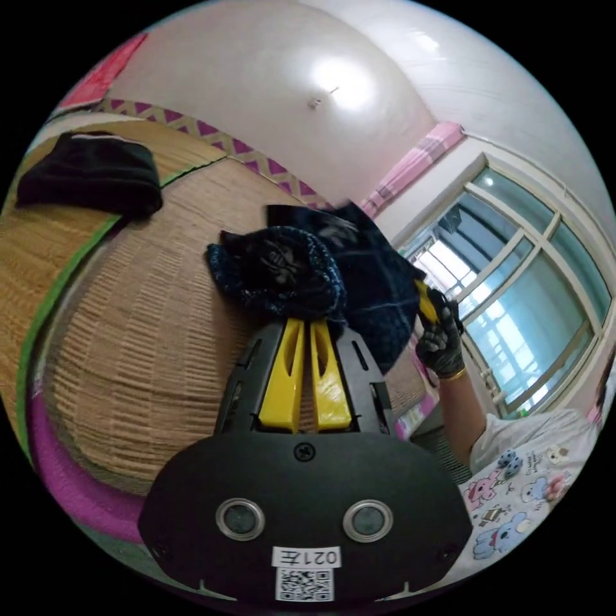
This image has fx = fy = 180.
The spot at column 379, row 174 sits 1.79 m from the camera.
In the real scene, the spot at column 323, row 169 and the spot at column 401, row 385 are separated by 2.28 m, point to point.
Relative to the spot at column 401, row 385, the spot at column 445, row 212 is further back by 1.07 m.
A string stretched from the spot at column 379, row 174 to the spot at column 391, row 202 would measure 0.41 m.
